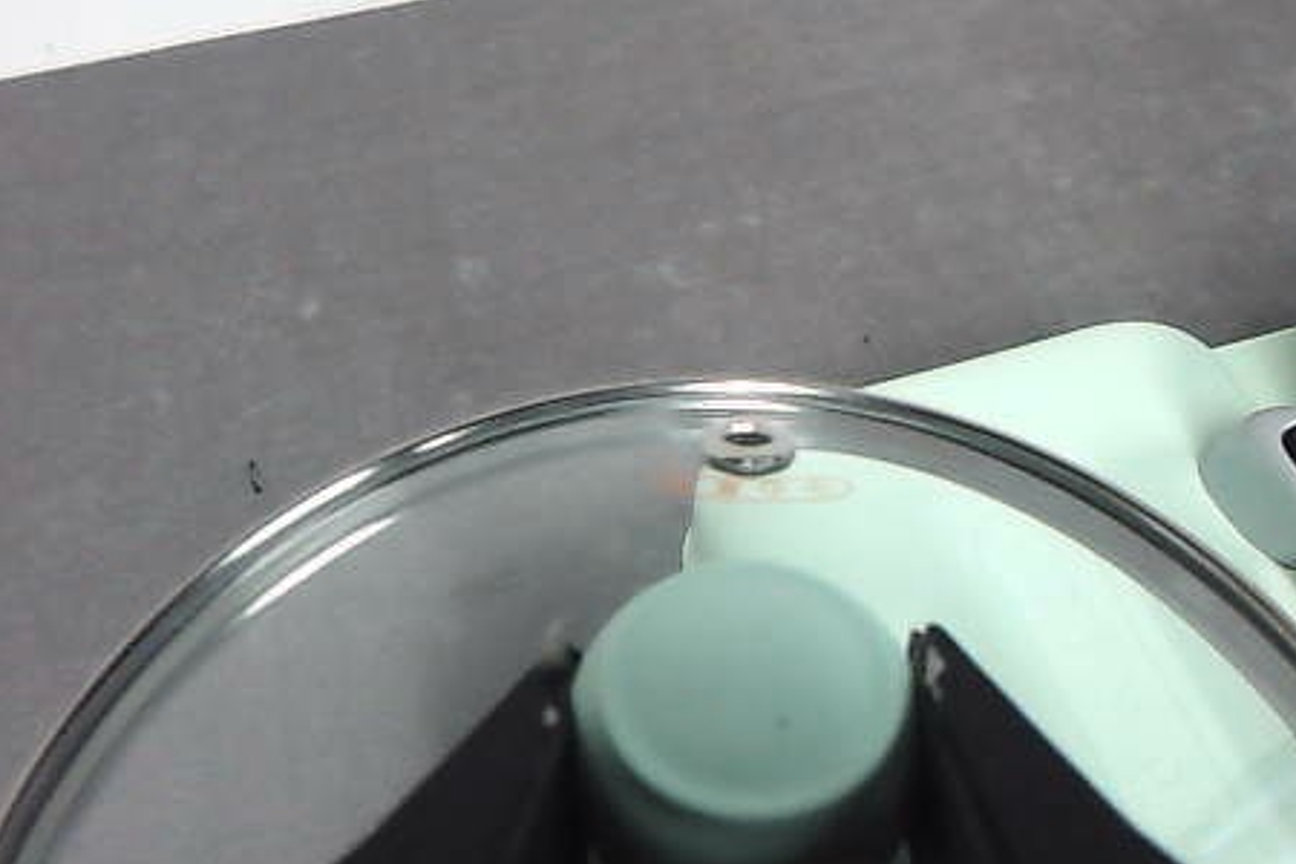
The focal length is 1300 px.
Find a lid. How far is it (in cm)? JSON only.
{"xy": [312, 675], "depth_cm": 16.1}
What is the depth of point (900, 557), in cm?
17.5
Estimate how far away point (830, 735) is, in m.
0.102
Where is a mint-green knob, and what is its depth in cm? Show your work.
Pixel: (741, 698)
Endpoints: (580, 735), (902, 735)
Span in the image = 902 − 580 = 322 px
Real span ≈ 2.5 cm
Distance = focal length × real span / span in the image = 1300 × 2.5 / 322 = 10.1 cm
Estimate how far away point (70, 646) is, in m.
0.428
